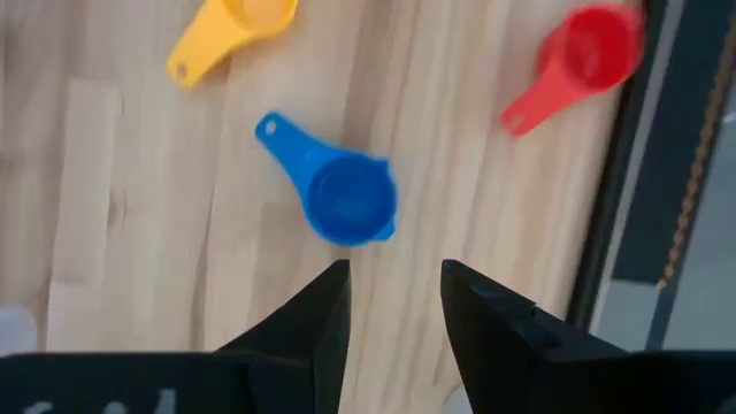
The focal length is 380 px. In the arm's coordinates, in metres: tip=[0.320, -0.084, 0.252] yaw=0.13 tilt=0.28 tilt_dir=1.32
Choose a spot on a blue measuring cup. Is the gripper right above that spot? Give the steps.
Blue measuring cup: at (340, 178)
Where the gripper would land: (349, 203)
Error right in the picture ≈ -0.007 m
Error up in the picture ≈ 0.023 m
Picture right, in the arm's axes = (cos(yaw), sin(yaw)) = (cos(0.13), sin(0.13)) = (0.992, 0.130)
Picture up, in the arm's axes = (-sin(yaw), cos(yaw)) = (-0.130, 0.992)
Move = error right · picture right + error up · picture up = -0.007 · (0.992, 0.130) + 0.023 · (-0.130, 0.992) = (-0.010, 0.022) m
Goal = tip + move = (0.320, -0.084) + (-0.010, 0.022) = (0.310, -0.062) m
Distance to move = √((-0.010)² + 0.022²) = 0.024 m
Lined up (within 0.02 m)? 0.024 ≥ 0.02, so no
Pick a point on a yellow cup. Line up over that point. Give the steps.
Yellow cup: at (234, 22)
Where the gripper would land: (349, 203)
Error right in the picture ≈ -0.094 m
Error up in the picture ≈ 0.150 m
Picture right, in the arm's axes = (cos(yaw), sin(yaw)) = (cos(0.13), sin(0.13)) = (0.992, 0.130)
Picture up, in the arm's axes = (-sin(yaw), cos(yaw)) = (-0.130, 0.992)
Move = error right · picture right + error up · picture up = -0.094 · (0.992, 0.130) + 0.150 · (-0.130, 0.992) = (-0.113, 0.137) m
Goal = tip + move = (0.320, -0.084) + (-0.113, 0.137) = (0.207, 0.053) m
Distance to move = √((-0.113)² + 0.137²) = 0.178 m
Lined up to begin with (within 0.02 m)? 0.178 ≥ 0.02, so no
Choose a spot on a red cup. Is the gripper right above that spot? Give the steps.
Red cup: at (593, 46)
Where the gripper would land: (349, 203)
Error right in the picture ≈ 0.241 m
Error up in the picture ≈ 0.151 m
Picture right, in the arm's axes = (cos(yaw), sin(yaw)) = (cos(0.13), sin(0.13)) = (0.992, 0.130)
Picture up, in the arm's axes = (-sin(yaw), cos(yaw)) = (-0.130, 0.992)
Move = error right · picture right + error up · picture up = 0.241 · (0.992, 0.130) + 0.151 · (-0.130, 0.992) = (0.219, 0.181) m
Goal = tip + move = (0.320, -0.084) + (0.219, 0.181) = (0.539, 0.097) m
Distance to move = √(0.219² + 0.181²) = 0.284 m
Lined up (within 0.02 m)? 0.284 ≥ 0.02, so no
